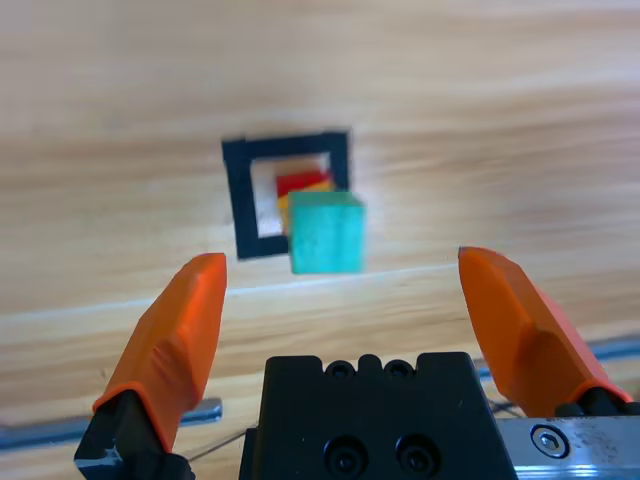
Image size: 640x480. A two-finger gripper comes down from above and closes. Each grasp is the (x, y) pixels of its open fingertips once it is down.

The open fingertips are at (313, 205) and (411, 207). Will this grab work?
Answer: No

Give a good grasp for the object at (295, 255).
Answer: [[270, 230], [370, 224]]

